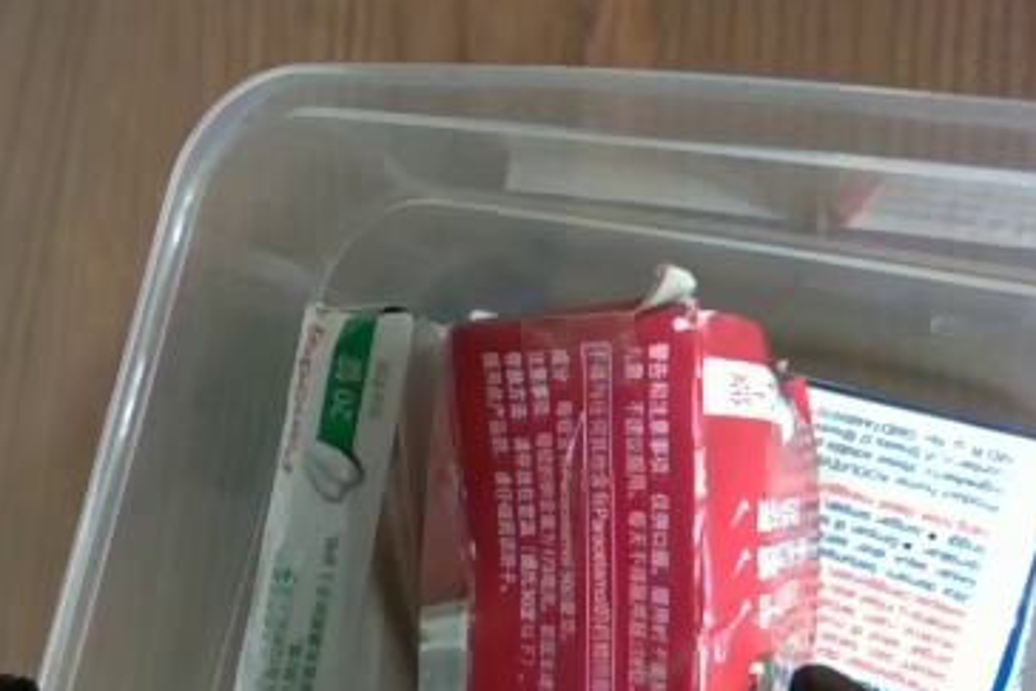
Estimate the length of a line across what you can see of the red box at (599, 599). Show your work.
Real span ~ 3.2 cm
Opposite edges: (469, 599), (765, 601)
Span in the image = sqrt((765 - 469)**2 + (601 - 599)**2) = 296 px
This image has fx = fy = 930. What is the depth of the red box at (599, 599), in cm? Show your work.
Distance from the camera = focal length * real span / span in the image = 930 * 3.2 / 296 = 10.1 cm
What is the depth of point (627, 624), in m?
0.097
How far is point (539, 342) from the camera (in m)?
0.105
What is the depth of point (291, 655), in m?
0.137
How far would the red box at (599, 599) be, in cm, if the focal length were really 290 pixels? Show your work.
Distance from the camera = focal length * real span / span in the image = 290 * 3.2 / 296 = 3.1 cm
